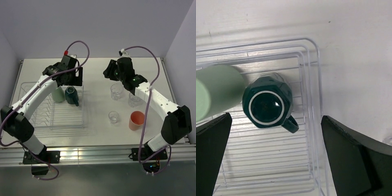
Tell me how far it is between the rack at (313, 122) and the tumbler at (201, 93). A rough figure will do. -> 241mm
distance from the mug at (269, 105) to the point at (352, 113)? A rough figure will do. -> 222mm
Judge whether the mug at (269, 105) lies more than 400mm away from the camera. Reply YES or NO. -> NO
In this picture, how far from the camera is the rack at (313, 122)? A rough figure will do. -> 358mm
Q: distance between the point at (257, 62) and the point at (261, 182)? A rough figure will do. -> 281mm
How far into the scene is the point at (261, 182), counting from the camera? A rough figure will do. -> 377mm
Which object, the tumbler at (201, 93) or the point at (347, 176), has more distance to the camera? -> The tumbler at (201, 93)
Give me the depth of the point at (215, 116). A rough figure will do. -> 333mm
